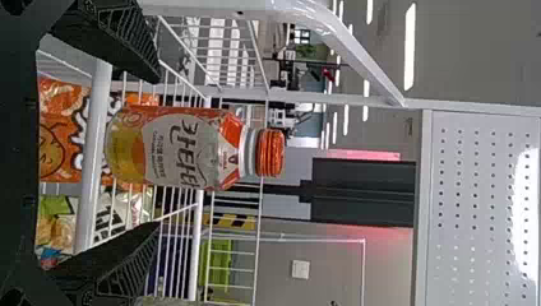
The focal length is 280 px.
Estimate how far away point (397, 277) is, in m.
1.95
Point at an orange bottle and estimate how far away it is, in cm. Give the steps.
Location: (183, 147)
Opposite edges: (106, 141), (282, 154)
Apparent span = sqrt((282 - 106)**2 + (154 - 141)**2) = 176 px
Physical span ~ 12.9 cm
Depth = focal length * physical span / apparent span = 280 * 12.9 / 176 = 20.5 cm
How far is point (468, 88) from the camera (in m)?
2.66
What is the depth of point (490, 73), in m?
2.39
